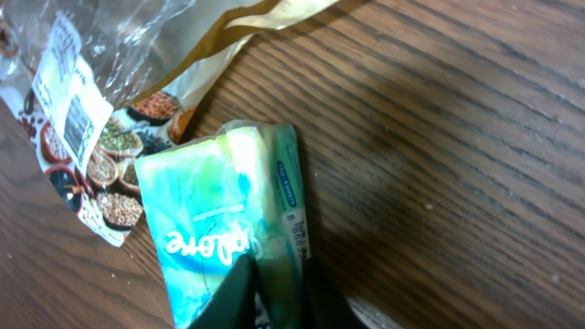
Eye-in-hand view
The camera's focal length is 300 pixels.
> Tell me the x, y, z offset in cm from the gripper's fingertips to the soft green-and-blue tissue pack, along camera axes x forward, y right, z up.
(-0.8, -2.0, 2.9)
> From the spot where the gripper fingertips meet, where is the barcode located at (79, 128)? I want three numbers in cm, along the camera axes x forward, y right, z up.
(1.0, -7.5, 4.7)
